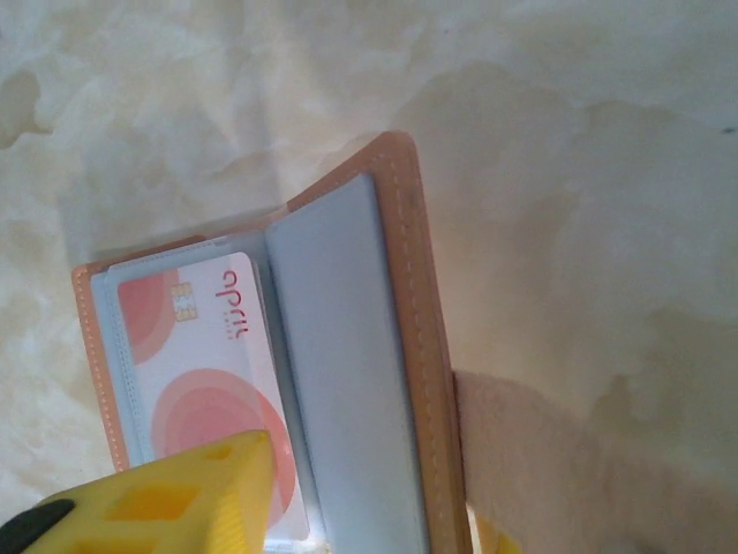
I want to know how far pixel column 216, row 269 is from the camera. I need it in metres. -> The estimated depth of pixel column 216, row 269 from the camera is 0.129 m.
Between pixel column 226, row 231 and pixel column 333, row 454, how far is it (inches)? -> The actual distance between pixel column 333, row 454 and pixel column 226, row 231 is close to 3.1 in.
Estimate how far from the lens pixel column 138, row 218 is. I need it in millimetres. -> Pixel column 138, row 218 has a depth from the camera of 161 mm.
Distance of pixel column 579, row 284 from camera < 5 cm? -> no
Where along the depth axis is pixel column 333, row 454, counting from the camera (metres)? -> From the viewpoint of this photo, pixel column 333, row 454 is 0.112 m away.
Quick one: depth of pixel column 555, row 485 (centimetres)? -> The distance from the camera to pixel column 555, row 485 is 7.0 cm.
